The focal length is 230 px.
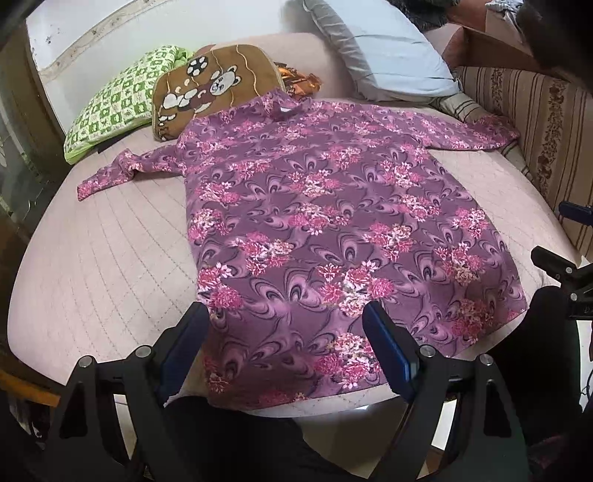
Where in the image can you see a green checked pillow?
[122,111]

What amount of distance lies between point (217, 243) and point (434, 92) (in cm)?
68.1

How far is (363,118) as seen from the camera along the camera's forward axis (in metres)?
0.43

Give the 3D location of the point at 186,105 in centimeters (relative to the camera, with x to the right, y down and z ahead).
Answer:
(-27.0, -36.7, 48.6)

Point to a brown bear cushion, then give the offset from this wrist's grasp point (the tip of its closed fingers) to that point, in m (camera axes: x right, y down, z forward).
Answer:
[211,89], offset (-0.202, -0.445, 0.354)

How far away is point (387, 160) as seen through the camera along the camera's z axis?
0.33 meters

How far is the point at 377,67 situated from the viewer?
16.22 inches

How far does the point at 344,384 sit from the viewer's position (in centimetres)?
15.5

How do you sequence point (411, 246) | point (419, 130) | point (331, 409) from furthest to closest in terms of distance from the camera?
point (419, 130), point (411, 246), point (331, 409)

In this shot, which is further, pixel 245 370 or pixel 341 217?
pixel 341 217

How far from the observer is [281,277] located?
207 mm

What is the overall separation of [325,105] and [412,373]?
546mm

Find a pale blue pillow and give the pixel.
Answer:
(382, 52)

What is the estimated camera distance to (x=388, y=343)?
0.08 m

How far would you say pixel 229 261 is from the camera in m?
0.22

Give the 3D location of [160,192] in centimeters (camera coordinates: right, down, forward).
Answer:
(-21.7, -8.6, 34.2)

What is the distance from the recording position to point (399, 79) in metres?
0.42

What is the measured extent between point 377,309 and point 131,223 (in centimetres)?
35.8

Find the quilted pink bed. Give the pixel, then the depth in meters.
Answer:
[96,267], 0.248 meters

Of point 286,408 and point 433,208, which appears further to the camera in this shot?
point 433,208

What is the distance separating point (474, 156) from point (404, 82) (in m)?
0.26
